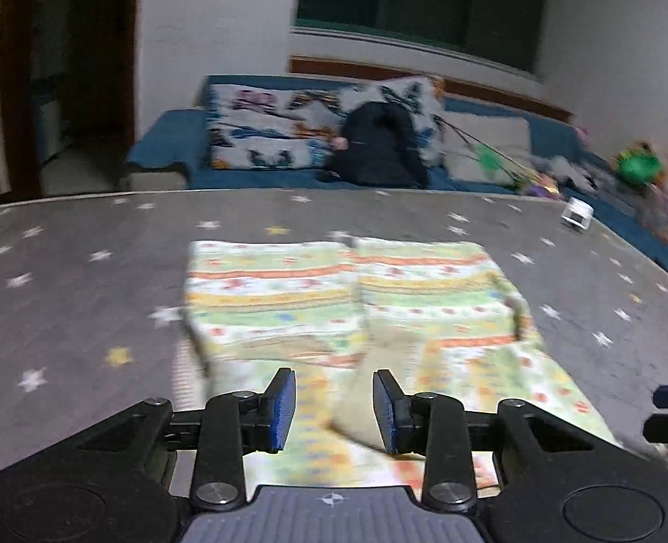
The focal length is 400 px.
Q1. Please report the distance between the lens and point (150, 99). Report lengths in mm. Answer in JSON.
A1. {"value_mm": 1815}

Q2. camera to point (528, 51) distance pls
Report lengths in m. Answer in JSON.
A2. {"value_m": 2.846}

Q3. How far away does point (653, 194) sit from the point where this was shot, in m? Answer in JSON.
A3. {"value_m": 1.670}

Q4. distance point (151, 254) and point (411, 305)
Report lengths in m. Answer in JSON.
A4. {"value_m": 0.254}

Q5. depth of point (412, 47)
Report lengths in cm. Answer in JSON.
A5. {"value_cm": 223.8}

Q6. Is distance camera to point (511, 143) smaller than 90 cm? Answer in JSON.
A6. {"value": false}

